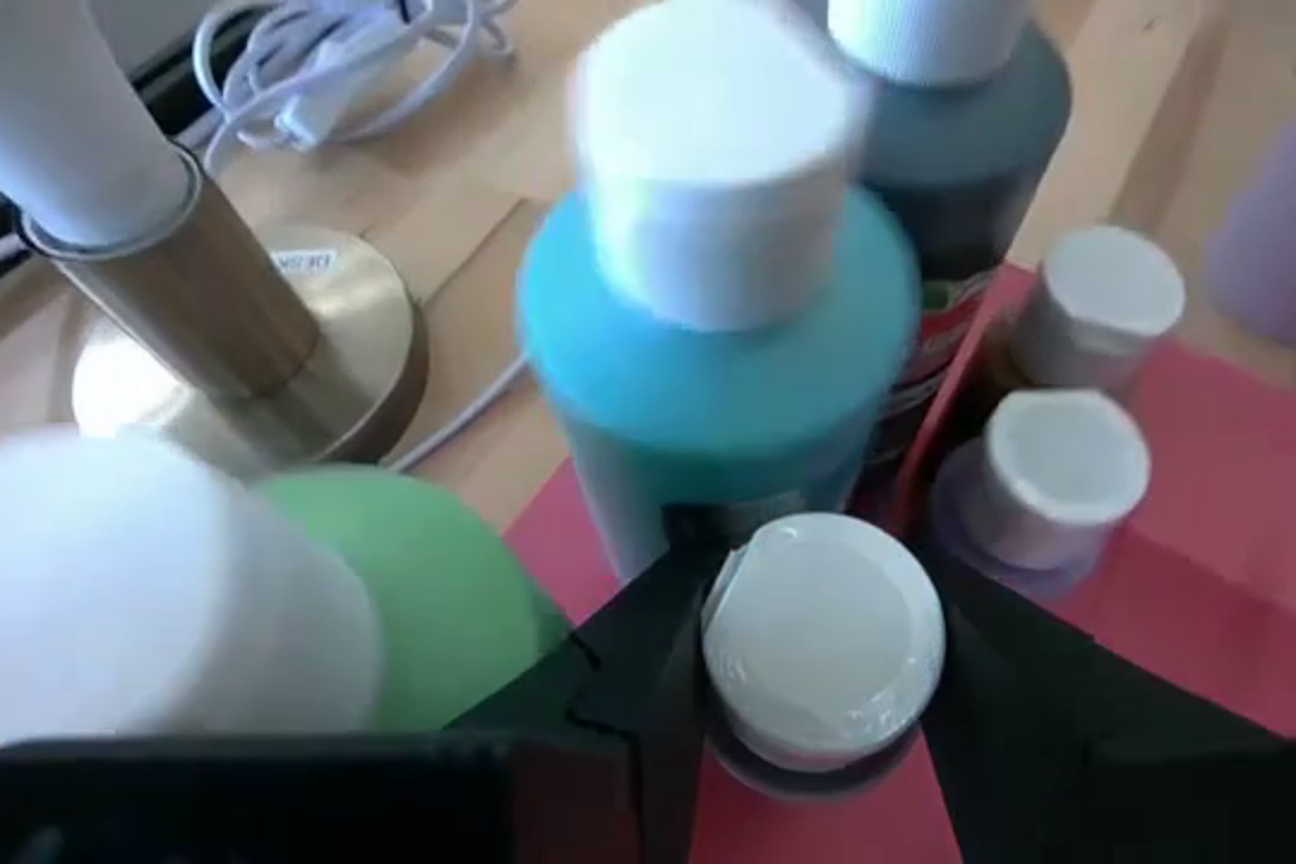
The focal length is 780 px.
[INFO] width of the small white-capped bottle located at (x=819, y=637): 2.7 centimetres
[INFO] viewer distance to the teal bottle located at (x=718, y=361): 8.5 centimetres
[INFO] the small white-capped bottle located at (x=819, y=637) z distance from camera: 8.8 centimetres
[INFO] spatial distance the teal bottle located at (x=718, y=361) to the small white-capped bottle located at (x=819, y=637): 3.3 centimetres
